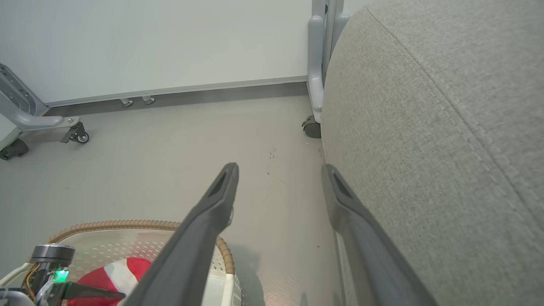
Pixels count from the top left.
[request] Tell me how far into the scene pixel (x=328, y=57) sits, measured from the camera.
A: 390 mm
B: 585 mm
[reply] B
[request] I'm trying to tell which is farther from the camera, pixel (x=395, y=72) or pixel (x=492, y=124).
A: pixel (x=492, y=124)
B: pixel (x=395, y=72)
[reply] B
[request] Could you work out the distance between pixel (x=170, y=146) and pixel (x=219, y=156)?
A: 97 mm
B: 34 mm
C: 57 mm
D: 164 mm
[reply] D
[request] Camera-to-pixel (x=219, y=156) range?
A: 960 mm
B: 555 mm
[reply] B
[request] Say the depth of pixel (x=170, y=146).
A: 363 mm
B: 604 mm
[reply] B
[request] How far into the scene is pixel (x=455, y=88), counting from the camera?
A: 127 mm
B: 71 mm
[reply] A
